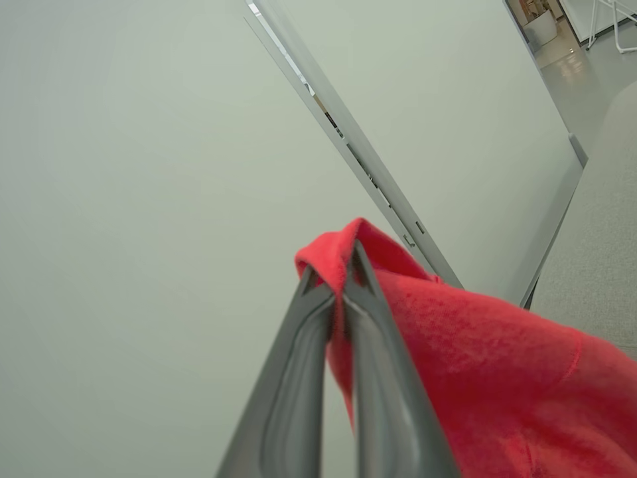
Tell me the distance from the camera to the spot at (407, 232). Roughly is fine.

I'd estimate 77 cm.

Tell me the distance from the camera to the spot at (83, 322). Roughly is fine.

I'd estimate 44 cm.

Tell me the distance from the camera to the spot at (168, 180). Roughly is fine.

I'd estimate 52 cm.

Tell me the distance from the camera to the spot at (223, 291). Roughly is fine.

I'd estimate 55 cm.

Tell me the distance from the camera to the spot at (353, 159). Roughly is fine.

I'd estimate 72 cm.

Tell me the distance from the camera to the spot at (508, 83). Roughly is fine.

I'd estimate 102 cm.

